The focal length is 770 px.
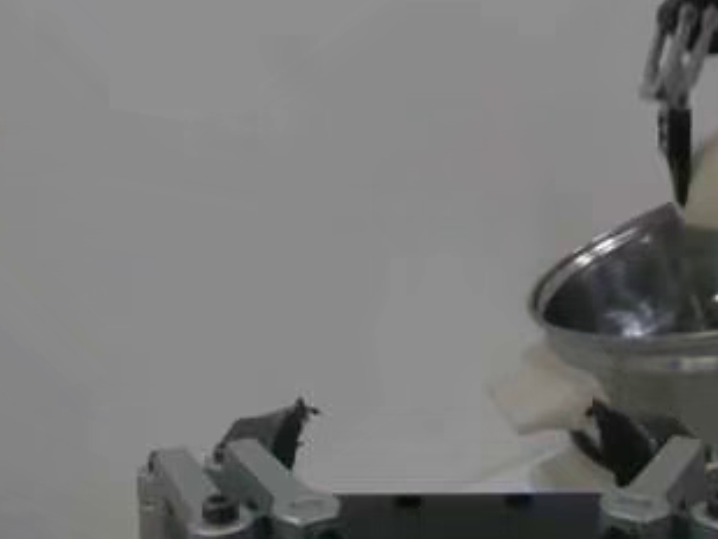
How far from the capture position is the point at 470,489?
72.4 cm

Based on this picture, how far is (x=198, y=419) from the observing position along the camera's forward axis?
0.714 meters

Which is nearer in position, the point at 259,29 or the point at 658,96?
the point at 658,96

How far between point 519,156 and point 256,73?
0.243 metres

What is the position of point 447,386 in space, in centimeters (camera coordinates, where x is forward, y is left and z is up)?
(71.8, -8.3, -10.9)

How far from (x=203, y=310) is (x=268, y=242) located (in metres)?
0.084

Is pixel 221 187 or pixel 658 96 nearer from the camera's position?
pixel 658 96

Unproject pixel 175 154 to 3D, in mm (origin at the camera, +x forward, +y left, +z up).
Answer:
(670, 158, 100)

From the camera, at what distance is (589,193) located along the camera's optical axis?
27.10 inches

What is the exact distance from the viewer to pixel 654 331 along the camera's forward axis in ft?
1.566

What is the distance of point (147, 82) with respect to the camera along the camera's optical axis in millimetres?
658

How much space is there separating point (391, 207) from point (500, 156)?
10.9 centimetres

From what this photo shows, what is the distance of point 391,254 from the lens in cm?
69.4

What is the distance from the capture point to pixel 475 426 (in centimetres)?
72.7

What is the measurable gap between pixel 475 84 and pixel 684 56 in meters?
0.292

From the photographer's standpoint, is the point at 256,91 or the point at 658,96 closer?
the point at 658,96

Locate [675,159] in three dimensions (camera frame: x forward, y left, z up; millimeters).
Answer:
(410, -175, 61)

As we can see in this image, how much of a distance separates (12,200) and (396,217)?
12.98 inches

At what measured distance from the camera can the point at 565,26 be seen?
0.662 metres

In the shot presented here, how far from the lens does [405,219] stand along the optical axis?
0.689 m

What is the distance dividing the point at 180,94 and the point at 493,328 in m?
0.350
